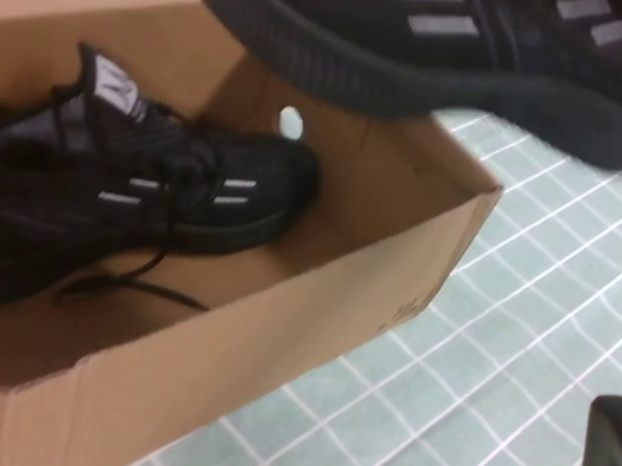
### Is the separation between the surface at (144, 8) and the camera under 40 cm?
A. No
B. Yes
A

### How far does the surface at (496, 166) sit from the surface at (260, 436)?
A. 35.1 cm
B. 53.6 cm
A

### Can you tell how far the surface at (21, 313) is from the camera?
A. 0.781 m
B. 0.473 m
B

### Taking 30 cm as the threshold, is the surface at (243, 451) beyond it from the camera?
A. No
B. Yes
B

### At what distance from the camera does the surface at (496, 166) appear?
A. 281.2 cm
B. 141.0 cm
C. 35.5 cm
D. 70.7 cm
D

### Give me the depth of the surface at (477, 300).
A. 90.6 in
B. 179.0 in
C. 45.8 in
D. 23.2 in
D

